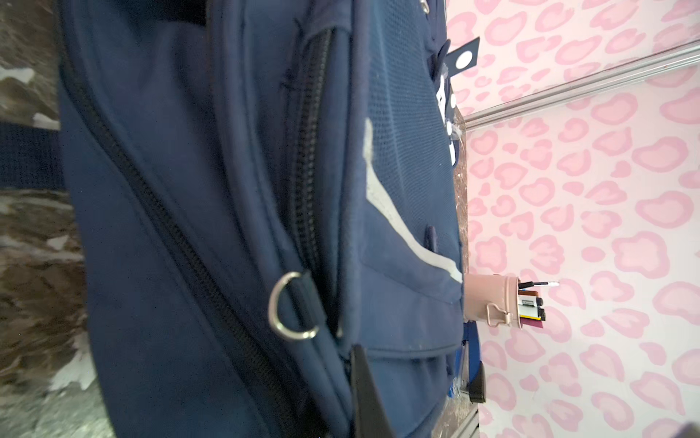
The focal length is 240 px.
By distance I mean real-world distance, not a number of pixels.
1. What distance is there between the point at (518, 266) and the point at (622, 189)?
25.8 cm
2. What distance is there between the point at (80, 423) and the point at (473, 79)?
80.9 cm
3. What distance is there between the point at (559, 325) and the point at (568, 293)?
7.1 cm
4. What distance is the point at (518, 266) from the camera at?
It's about 63.7 cm away.
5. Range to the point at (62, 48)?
It's 9.0 cm away.
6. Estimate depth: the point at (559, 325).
I'd estimate 56.7 cm.
